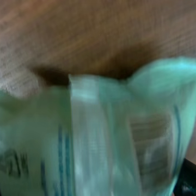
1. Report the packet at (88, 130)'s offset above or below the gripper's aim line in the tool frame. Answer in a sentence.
To line the gripper up with the packet at (88, 130) in its own frame, it must move 3.3 centimetres up.
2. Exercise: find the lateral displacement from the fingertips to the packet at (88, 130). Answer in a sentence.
Taken left-right from the claw, the packet at (88, 130) is located 0.3 centimetres left.
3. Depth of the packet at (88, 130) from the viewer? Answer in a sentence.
Looking through the camera, the packet at (88, 130) is about 6.4 centimetres away.
